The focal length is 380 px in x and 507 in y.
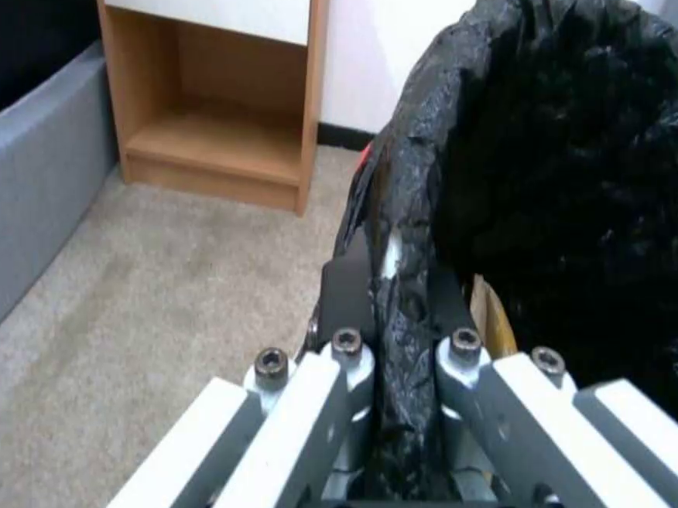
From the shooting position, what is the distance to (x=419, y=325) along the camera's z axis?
0.090 meters

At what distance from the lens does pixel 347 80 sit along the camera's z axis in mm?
1033

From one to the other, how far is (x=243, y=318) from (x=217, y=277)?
0.093 metres

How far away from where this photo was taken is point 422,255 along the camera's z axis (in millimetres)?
98

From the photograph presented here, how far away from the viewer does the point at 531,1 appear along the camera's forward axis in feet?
0.477

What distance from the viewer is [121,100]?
0.764 meters

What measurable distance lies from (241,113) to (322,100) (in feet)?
0.735

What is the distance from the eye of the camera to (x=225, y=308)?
2.089 feet

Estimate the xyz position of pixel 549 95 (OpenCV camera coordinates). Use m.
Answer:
(0.099, -0.056, 0.174)

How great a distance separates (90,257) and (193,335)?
0.784 feet

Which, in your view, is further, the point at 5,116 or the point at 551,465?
the point at 5,116

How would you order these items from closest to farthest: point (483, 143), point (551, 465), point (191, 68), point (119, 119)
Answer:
point (551, 465)
point (483, 143)
point (119, 119)
point (191, 68)

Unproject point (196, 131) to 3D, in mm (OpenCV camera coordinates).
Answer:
(-333, -217, 892)

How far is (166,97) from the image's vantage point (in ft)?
3.105

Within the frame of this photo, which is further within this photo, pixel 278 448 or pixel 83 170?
pixel 83 170

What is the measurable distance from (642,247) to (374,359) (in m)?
0.208

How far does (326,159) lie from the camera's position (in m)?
1.041

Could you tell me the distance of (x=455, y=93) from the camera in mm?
117

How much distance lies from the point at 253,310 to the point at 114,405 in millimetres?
221

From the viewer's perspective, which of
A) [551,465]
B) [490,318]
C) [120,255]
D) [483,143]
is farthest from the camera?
[120,255]

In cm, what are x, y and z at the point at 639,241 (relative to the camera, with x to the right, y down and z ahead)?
(17.4, -0.5, 21.4)

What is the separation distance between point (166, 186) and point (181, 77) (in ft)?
1.004

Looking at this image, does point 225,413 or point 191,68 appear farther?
point 191,68
